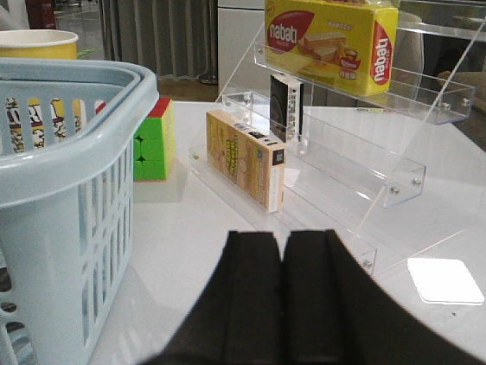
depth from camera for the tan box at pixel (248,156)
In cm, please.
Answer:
~50.6 centimeters.
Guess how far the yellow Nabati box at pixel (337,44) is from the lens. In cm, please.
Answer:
~47.6 centimeters.
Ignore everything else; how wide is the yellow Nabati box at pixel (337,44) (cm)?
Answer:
~9.2 centimeters.
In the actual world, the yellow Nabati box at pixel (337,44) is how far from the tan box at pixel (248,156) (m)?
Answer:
~0.165 meters.
